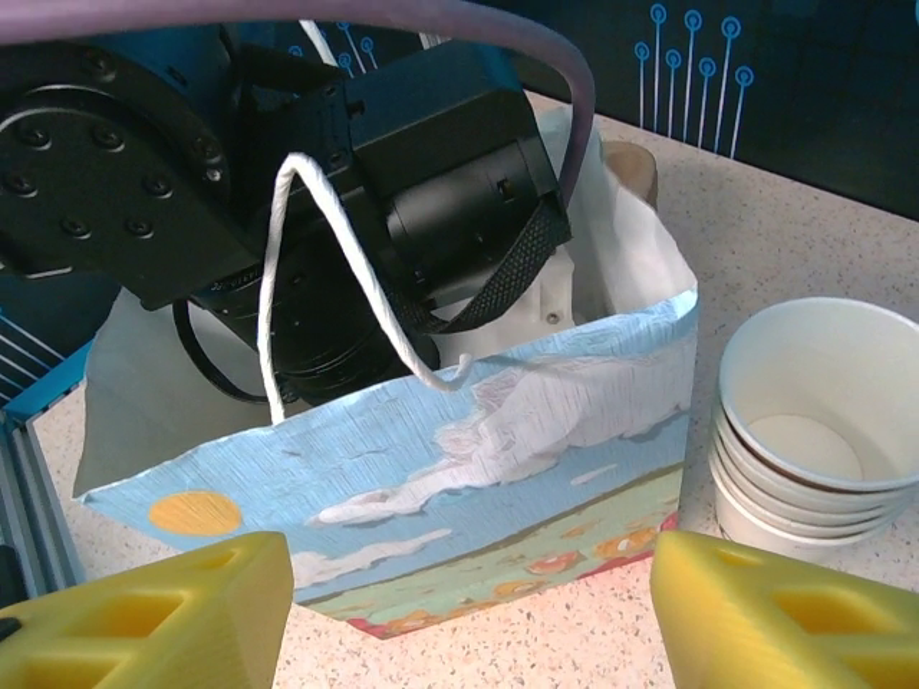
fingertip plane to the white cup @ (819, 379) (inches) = 6.8
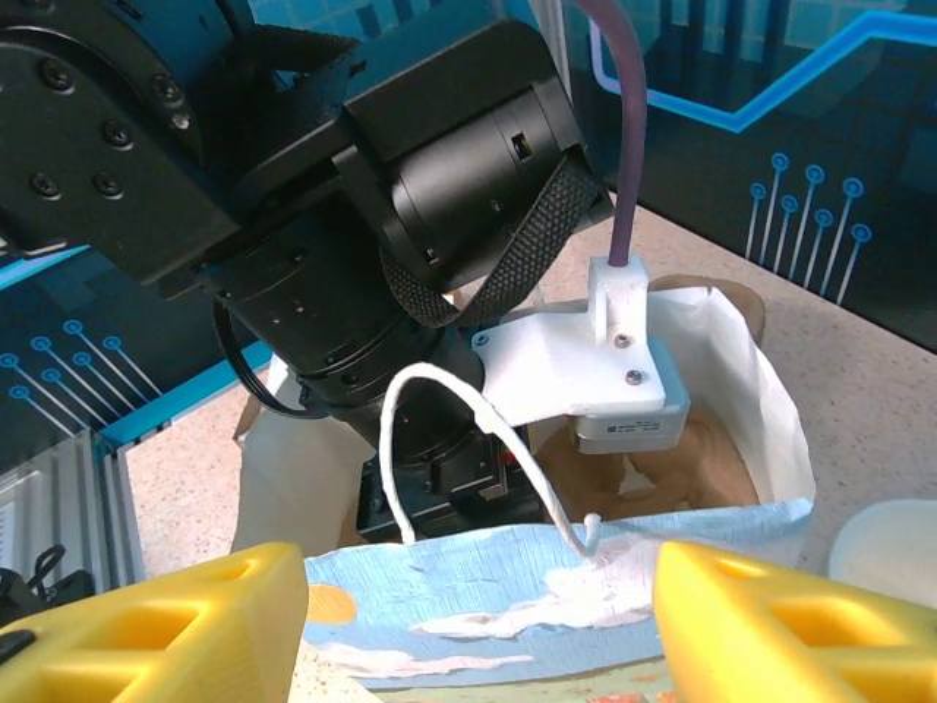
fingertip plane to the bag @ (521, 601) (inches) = 3.3
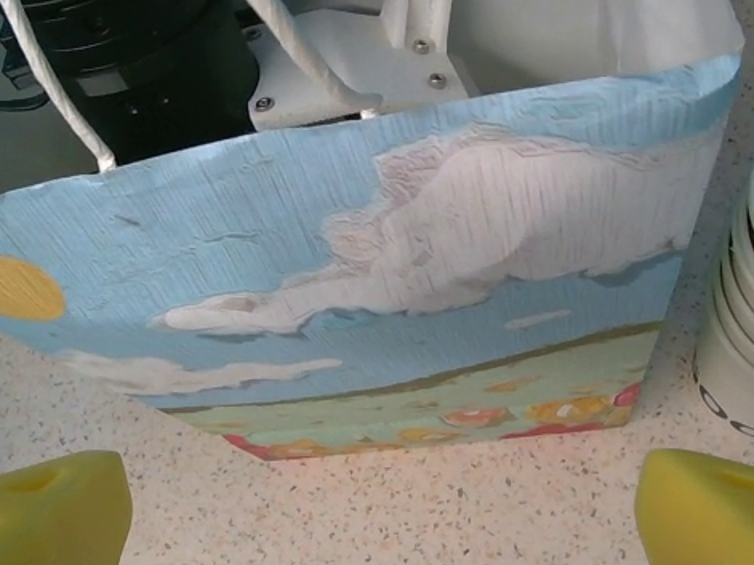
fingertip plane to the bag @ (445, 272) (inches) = 3.2
